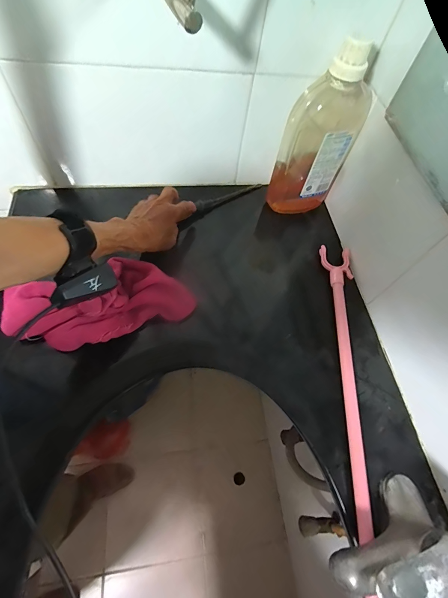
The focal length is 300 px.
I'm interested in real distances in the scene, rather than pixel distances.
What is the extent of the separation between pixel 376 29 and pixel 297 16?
0.364ft

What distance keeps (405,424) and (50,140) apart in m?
0.672

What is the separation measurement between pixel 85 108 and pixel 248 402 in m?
0.999

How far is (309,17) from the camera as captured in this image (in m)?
0.368

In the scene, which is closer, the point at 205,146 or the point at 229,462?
the point at 205,146

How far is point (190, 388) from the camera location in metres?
1.119

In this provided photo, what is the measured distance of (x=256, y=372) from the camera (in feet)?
1.397

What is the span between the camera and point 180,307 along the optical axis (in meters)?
0.428

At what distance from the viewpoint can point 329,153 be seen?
0.459 m

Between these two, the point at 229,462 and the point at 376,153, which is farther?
the point at 229,462

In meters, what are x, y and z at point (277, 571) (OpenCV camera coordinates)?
(0.162, 0.825, 0.902)

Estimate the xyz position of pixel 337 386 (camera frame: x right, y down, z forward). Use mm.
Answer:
(158, 122, 415)

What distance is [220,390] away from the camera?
1124 millimetres

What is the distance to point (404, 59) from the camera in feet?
1.286

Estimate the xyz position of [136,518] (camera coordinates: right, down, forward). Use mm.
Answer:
(-286, 716, 968)

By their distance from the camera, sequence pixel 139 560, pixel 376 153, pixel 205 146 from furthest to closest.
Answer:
1. pixel 139 560
2. pixel 205 146
3. pixel 376 153

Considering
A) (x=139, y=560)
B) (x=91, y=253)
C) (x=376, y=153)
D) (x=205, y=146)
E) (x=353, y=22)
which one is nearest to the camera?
(x=91, y=253)

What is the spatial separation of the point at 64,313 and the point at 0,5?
1.118ft

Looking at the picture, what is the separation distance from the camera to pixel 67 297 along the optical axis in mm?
312

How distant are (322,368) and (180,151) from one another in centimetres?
41.9

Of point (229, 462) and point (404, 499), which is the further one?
point (229, 462)

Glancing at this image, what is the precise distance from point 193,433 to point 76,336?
0.833 meters

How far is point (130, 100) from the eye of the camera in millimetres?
427
